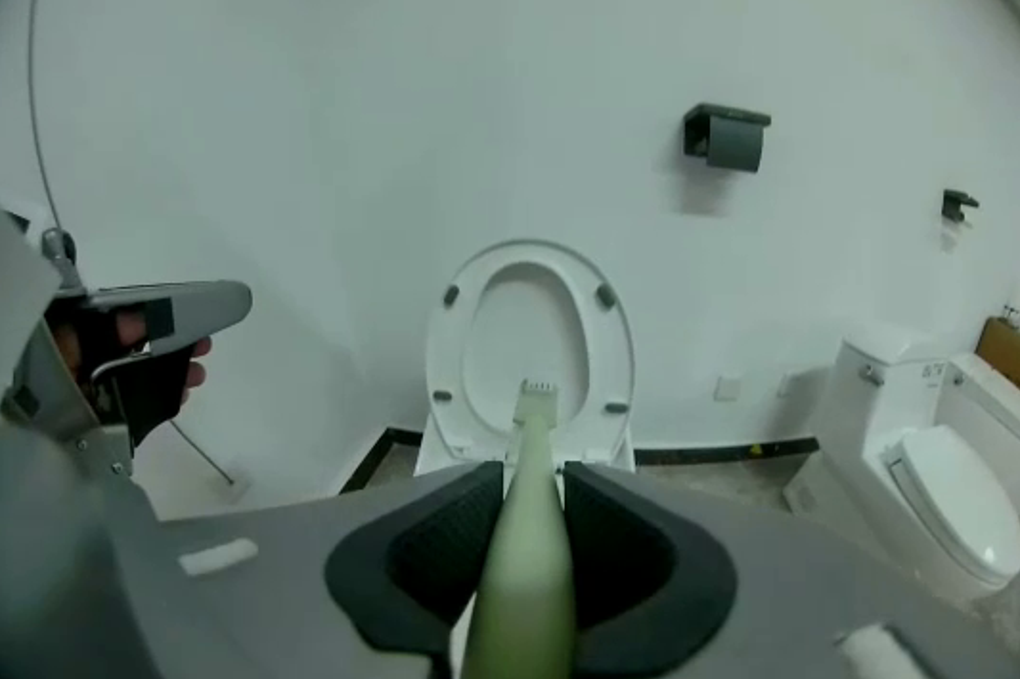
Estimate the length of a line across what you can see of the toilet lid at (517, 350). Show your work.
Physical size ≈ 36.1 cm
Endpoints: (427, 349), (632, 352)
Apparent size = √((632 − 427)² + (352 − 349)²) = 205 px
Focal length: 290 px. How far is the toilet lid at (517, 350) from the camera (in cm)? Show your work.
Depth = focal length × physical size ÷ apparent size = 290 × 36.1 ÷ 205 = 51.1 cm
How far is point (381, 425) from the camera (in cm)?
103.7
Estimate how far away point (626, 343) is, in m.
0.46
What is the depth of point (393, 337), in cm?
90.7
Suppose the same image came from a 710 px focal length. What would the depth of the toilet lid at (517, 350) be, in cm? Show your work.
Depth = focal length × physical size ÷ apparent size = 710 × 36.1 ÷ 205 = 125.0 cm
